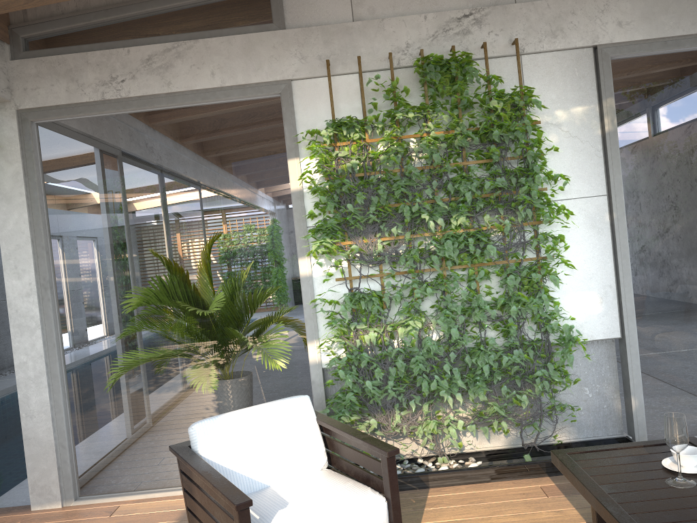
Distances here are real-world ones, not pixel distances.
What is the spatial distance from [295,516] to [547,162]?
8.84 ft

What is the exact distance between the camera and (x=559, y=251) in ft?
12.5

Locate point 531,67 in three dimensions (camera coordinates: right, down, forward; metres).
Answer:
(1.20, -1.27, 3.94)

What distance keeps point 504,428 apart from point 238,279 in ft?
6.44

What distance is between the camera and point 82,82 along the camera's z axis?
395 centimetres

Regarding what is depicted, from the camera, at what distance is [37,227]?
3.99 meters

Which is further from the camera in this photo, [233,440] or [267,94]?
[267,94]

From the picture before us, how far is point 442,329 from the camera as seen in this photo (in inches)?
147

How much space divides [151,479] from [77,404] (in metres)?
0.71

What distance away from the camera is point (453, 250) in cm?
377

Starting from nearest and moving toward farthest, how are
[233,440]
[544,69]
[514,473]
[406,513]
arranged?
[233,440] → [406,513] → [514,473] → [544,69]

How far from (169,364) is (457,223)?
2119 millimetres

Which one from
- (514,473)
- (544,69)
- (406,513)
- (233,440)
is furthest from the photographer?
(544,69)

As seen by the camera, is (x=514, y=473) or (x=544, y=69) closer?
(x=514, y=473)

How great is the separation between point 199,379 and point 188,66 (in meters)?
2.07

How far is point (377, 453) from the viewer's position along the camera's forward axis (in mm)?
2836

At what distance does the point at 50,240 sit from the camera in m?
4.04

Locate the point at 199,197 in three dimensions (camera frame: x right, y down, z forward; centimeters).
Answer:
(-99, -43, 401)

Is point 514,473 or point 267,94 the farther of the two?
point 267,94

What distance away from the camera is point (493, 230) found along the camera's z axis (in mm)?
3821

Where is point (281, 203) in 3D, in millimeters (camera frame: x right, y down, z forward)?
(-445, -382, 4008)

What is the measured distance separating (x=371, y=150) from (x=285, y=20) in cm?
107

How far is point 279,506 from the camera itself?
2.66 m
